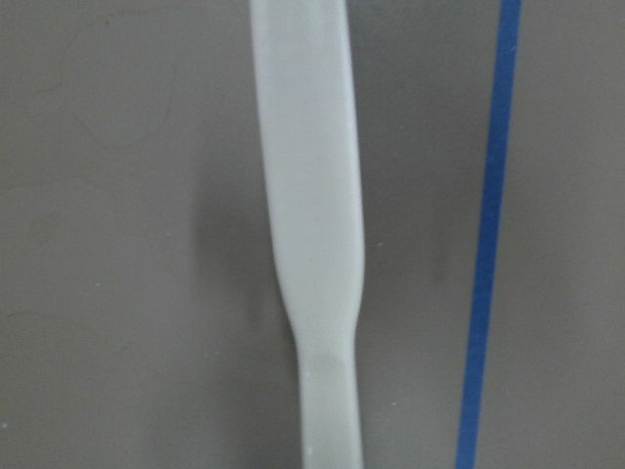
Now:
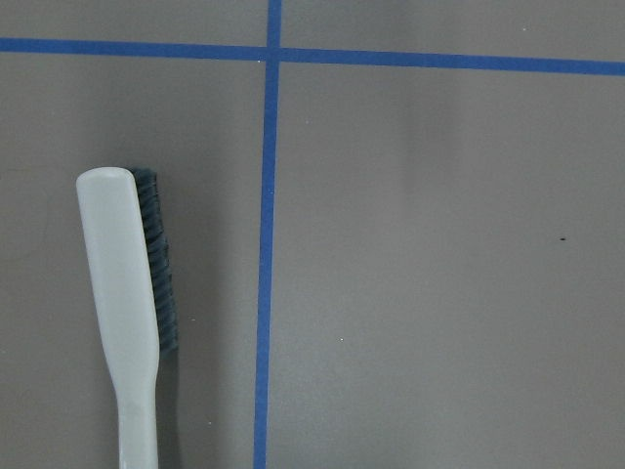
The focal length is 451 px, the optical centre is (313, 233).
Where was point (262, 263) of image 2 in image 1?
[490, 161]
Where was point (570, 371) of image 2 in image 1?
out of view
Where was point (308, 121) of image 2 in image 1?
out of view
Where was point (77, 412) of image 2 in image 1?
[200, 378]
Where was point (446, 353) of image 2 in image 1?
out of view
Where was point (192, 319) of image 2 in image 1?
[379, 245]
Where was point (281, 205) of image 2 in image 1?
[526, 72]
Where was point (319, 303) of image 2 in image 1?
[575, 226]
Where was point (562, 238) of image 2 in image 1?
out of view
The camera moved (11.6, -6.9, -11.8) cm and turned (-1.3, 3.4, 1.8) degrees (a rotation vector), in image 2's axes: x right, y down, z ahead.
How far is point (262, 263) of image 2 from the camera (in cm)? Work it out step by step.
In image 1: (490, 161)
Lens distortion: small
Without the rotation = (490, 161) rotated by (1.3, -3.4, -1.8) degrees = (458, 147)
Disparity in x = 458 - 262 = 196 px
Pixels from centre = 458 - 313 = 145 px
Depth = (focal length * move right - pixels from centre * move ahead) / disparity = (451 * 11.6 - 145 * (-11.8)) / 196 = (5231.6 - (-1711)) / 196 = 6942.6 / 196 = 35.4 cm
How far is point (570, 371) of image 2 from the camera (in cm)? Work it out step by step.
In image 1: out of view, so can't triangulate
Estimated depth: about 36.6 cm
